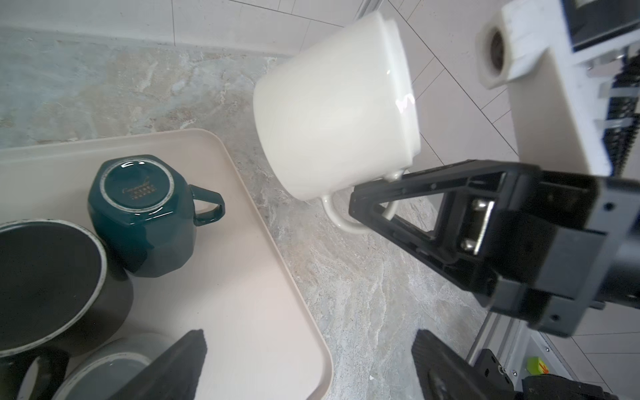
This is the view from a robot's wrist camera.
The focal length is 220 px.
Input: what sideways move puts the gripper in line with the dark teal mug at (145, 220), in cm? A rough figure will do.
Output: left: 12 centimeters
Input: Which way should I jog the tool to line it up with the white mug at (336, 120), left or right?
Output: right
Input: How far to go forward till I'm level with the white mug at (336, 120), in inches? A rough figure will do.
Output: 3 inches
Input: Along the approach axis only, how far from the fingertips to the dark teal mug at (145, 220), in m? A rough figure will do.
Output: 0.08 meters
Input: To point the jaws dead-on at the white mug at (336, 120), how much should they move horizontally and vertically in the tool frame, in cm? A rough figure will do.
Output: right: 1 centimeter, up: 7 centimeters
